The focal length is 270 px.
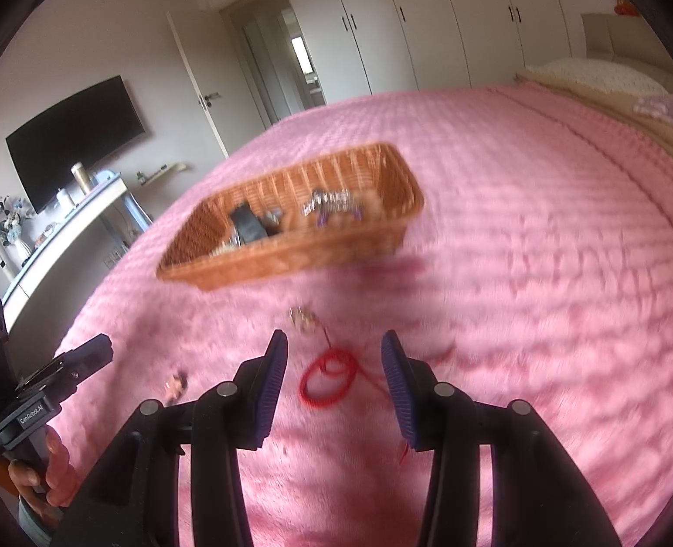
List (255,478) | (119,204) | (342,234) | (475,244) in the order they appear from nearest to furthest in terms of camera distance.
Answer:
1. (255,478)
2. (342,234)
3. (475,244)
4. (119,204)

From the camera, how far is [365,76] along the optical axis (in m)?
1.590

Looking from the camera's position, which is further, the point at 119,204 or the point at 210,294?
the point at 119,204

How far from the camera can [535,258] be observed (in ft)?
0.648

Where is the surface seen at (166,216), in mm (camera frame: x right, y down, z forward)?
(-453, -152, 602)

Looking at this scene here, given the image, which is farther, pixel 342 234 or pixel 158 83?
pixel 158 83

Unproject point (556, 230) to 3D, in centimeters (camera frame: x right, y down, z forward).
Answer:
(23.5, -4.6, 21.3)

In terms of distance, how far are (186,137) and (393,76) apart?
1.678 m

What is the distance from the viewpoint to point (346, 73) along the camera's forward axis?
1594 mm

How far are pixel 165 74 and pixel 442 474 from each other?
2.532m

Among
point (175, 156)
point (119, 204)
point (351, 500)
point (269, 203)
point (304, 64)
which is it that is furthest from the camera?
point (304, 64)

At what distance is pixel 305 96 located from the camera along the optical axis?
11.487 feet

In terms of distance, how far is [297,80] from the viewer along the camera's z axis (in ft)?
10.620

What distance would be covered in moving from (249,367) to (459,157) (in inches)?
16.95

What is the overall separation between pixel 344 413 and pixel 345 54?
214.7cm

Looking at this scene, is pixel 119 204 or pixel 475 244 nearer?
pixel 475 244

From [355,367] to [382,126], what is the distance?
62.0 cm

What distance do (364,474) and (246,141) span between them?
2.815 metres

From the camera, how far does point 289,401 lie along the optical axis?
0.566ft

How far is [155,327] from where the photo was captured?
0.273 meters

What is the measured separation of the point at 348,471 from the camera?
12.6 centimetres

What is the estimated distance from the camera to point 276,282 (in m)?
0.271

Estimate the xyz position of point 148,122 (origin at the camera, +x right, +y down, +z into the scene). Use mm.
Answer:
(-1396, -1121, 1394)
